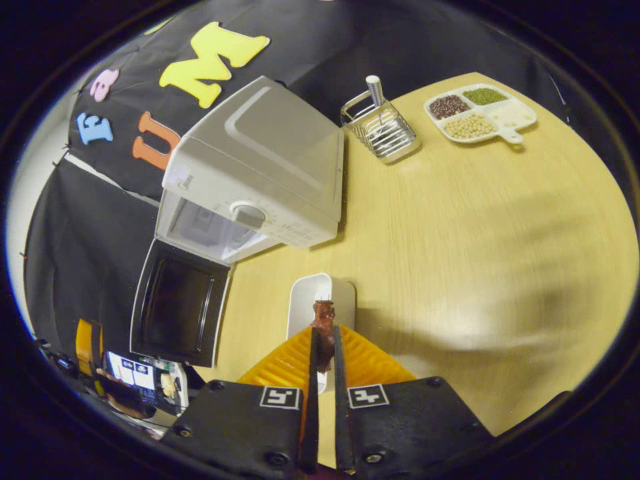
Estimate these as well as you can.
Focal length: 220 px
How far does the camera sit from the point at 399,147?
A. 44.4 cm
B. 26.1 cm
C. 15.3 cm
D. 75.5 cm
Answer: B
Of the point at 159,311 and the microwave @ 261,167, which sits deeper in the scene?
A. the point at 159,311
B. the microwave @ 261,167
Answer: A
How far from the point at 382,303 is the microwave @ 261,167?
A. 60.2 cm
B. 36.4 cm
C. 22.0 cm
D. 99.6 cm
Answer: C
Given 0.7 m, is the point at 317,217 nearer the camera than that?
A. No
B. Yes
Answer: B
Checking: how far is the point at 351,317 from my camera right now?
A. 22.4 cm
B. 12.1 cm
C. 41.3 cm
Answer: A
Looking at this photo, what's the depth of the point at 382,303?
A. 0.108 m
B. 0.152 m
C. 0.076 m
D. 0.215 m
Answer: D
